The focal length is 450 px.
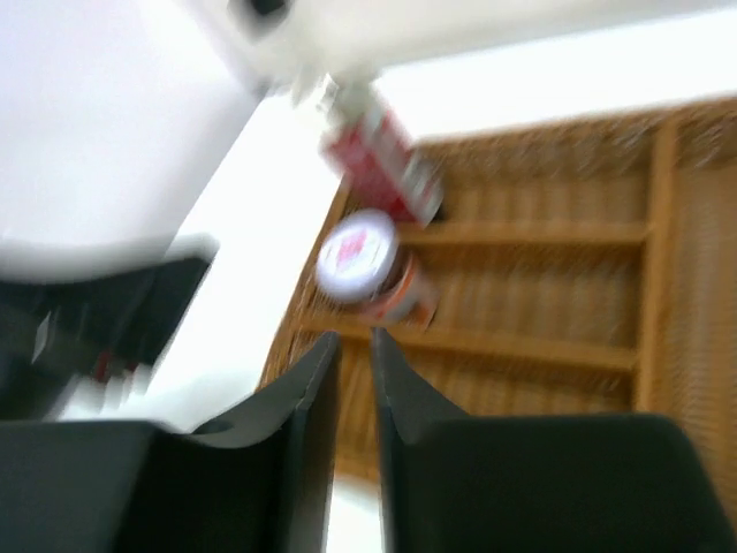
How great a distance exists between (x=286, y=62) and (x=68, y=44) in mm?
307

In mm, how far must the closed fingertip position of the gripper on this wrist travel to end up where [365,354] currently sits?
247

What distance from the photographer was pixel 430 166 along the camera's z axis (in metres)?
0.413

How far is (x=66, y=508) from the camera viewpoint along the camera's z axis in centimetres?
3.0

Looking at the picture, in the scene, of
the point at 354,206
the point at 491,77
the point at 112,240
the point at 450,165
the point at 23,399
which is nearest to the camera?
the point at 23,399

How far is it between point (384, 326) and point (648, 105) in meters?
0.303

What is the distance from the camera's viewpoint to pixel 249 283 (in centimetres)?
54.4

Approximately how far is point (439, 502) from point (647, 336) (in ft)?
0.839

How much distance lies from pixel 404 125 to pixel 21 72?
49.2 centimetres

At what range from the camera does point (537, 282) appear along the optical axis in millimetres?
349

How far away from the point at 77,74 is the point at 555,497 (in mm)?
783

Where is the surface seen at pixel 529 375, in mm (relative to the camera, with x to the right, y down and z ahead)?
(108, 64, 309)

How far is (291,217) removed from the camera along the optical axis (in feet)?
1.867

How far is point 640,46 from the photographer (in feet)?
1.406

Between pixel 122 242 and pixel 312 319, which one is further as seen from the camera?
pixel 122 242

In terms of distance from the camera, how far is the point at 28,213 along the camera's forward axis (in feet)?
1.956

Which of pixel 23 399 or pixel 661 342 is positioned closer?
pixel 23 399

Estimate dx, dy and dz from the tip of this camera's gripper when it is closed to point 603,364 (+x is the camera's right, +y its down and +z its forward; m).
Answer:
(0.136, 0.028, 0.104)

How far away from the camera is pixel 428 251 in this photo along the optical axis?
37.3cm

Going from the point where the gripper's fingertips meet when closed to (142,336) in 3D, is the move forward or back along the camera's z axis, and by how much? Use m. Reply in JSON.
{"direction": "forward", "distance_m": 0.082}

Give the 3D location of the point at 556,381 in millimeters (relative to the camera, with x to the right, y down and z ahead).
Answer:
(125, 68, 302)

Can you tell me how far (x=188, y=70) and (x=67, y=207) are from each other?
0.299m

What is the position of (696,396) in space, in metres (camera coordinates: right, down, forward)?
(0.192, 0.069, 0.264)

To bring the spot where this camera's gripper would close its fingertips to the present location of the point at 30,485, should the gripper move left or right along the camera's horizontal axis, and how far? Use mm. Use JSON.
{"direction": "left", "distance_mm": 19}

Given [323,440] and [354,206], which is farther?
[354,206]

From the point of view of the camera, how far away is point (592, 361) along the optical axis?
0.256 meters

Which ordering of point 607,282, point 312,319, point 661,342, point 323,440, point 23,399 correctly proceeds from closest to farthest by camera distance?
point 323,440 → point 23,399 → point 661,342 → point 607,282 → point 312,319
